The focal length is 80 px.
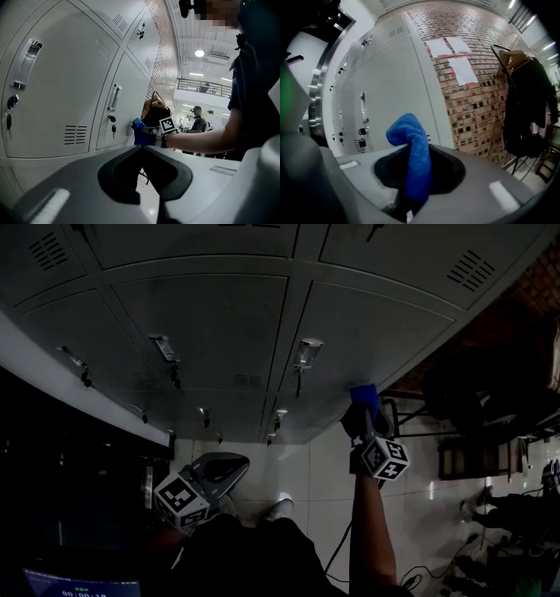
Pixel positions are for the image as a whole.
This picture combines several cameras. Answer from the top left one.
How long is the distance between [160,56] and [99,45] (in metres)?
2.12

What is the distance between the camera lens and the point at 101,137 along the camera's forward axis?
11.01 inches

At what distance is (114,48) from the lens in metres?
0.23

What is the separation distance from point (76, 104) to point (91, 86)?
0.221 feet

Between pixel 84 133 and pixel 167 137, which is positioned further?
pixel 167 137

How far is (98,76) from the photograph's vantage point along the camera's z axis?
218mm

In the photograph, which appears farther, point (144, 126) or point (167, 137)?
point (144, 126)

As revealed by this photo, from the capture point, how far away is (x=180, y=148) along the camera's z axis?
318 millimetres

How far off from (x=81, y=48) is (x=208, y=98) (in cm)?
541.5

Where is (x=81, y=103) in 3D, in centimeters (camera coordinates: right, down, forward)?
(-16.9, -2.3, 19.3)

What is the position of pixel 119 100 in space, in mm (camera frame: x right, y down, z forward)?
(-89, -49, 320)

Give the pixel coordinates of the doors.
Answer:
(65,96)

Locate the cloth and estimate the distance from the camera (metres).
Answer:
(140,140), 0.403 metres

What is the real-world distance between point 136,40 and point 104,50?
0.22 m

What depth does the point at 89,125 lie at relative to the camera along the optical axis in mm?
231

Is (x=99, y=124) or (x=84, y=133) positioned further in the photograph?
(x=99, y=124)

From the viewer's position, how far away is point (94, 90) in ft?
0.72

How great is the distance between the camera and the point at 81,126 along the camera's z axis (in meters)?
0.20

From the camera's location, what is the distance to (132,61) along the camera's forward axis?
33.0 centimetres
